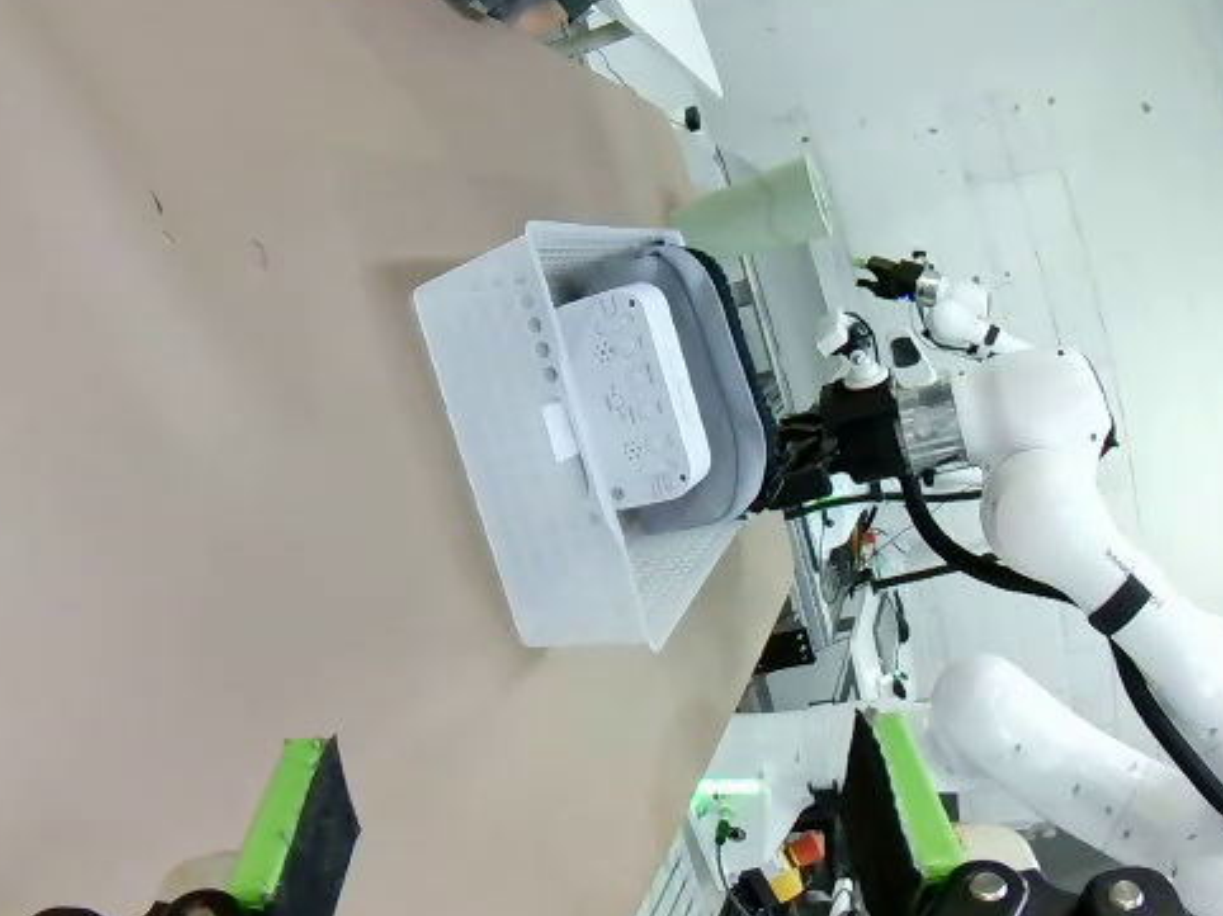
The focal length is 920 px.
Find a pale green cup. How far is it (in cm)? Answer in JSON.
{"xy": [757, 214], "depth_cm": 87.7}
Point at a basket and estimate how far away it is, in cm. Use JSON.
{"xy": [506, 407], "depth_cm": 44.0}
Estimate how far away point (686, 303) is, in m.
0.596
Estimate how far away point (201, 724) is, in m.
0.276
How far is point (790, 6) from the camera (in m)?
2.898
